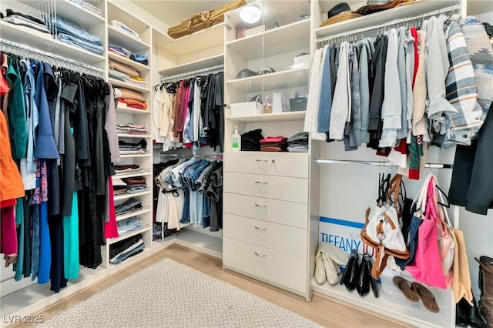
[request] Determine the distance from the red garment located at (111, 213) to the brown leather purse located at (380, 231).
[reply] 184 centimetres
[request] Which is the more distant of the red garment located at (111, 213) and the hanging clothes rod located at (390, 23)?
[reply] the red garment
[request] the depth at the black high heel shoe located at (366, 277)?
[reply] 180 centimetres
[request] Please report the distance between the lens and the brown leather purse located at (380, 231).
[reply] 153 centimetres
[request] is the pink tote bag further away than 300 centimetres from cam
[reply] no
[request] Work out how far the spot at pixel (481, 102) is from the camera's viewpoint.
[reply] 125 centimetres
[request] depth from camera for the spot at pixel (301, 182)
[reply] 175 centimetres
